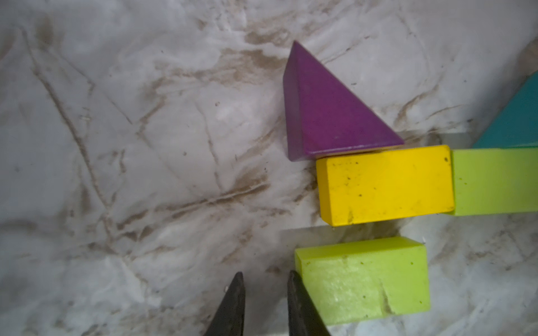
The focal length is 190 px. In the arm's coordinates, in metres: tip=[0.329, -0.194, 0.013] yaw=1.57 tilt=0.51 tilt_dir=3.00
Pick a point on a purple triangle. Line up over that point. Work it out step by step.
Purple triangle: at (333, 125)
Where the gripper would land: (265, 278)
Offset right in the image ≈ 0.023 m
Offset up in the image ≈ 0.066 m
Image right, in the arm's axes = (cos(yaw), sin(yaw)) = (cos(1.57), sin(1.57)) = (0.001, 1.000)
Image up, in the arm's axes = (-sin(yaw), cos(yaw)) = (-1.000, 0.001)
Move = offset right × image right + offset up × image up = 0.023 × (0.001, 1.000) + 0.066 × (-1.000, 0.001) = (-0.066, 0.023) m
Target = tip + move = (0.329, -0.194) + (-0.066, 0.023) = (0.263, -0.171) m
Length of the move = √((-0.066)² + 0.023²) = 0.070 m
Lined up to begin with (within 0.02 m)? 0.070 ≥ 0.02, so no
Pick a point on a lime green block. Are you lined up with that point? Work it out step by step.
Lime green block: at (365, 280)
Where the gripper would land: (265, 278)
Offset right in the image ≈ 0.044 m
Offset up in the image ≈ 0.004 m
Image right, in the arm's axes = (cos(yaw), sin(yaw)) = (cos(1.57), sin(1.57)) = (0.001, 1.000)
Image up, in the arm's axes = (-sin(yaw), cos(yaw)) = (-1.000, 0.001)
Move = offset right × image right + offset up × image up = 0.044 × (0.001, 1.000) + 0.004 × (-1.000, 0.001) = (-0.004, 0.044) m
Target = tip + move = (0.329, -0.194) + (-0.004, 0.044) = (0.325, -0.150) m
Length of the move = √((-0.004)² + 0.044²) = 0.044 m
Lined up (within 0.02 m)? 0.044 ≥ 0.02, so no
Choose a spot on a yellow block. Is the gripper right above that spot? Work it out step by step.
Yellow block: at (391, 184)
Where the gripper would land: (265, 278)
Offset right in the image ≈ 0.057 m
Offset up in the image ≈ 0.045 m
Image right, in the arm's axes = (cos(yaw), sin(yaw)) = (cos(1.57), sin(1.57)) = (0.001, 1.000)
Image up, in the arm's axes = (-sin(yaw), cos(yaw)) = (-1.000, 0.001)
Move = offset right × image right + offset up × image up = 0.057 × (0.001, 1.000) + 0.045 × (-1.000, 0.001) = (-0.045, 0.057) m
Target = tip + move = (0.329, -0.194) + (-0.045, 0.057) = (0.284, -0.137) m
Length of the move = √((-0.045)² + 0.057²) = 0.073 m
Lined up (within 0.02 m)? 0.073 ≥ 0.02, so no
